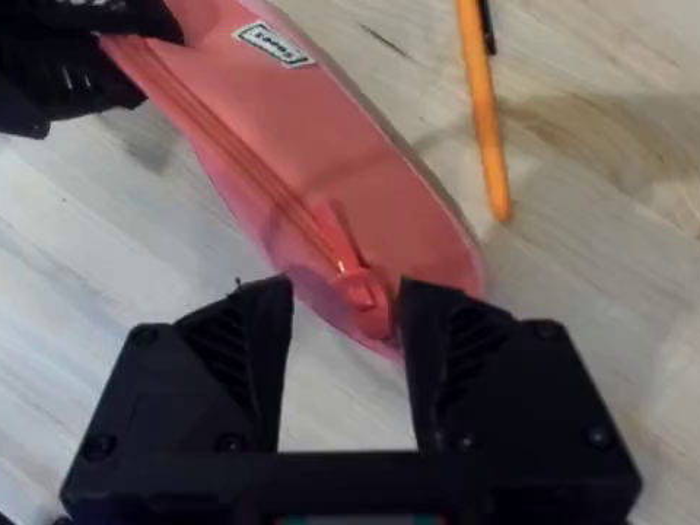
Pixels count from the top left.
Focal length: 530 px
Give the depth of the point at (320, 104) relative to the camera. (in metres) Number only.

0.239

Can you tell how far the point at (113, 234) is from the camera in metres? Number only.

0.341

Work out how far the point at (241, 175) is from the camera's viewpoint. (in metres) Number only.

0.212

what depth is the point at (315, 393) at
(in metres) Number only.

0.330

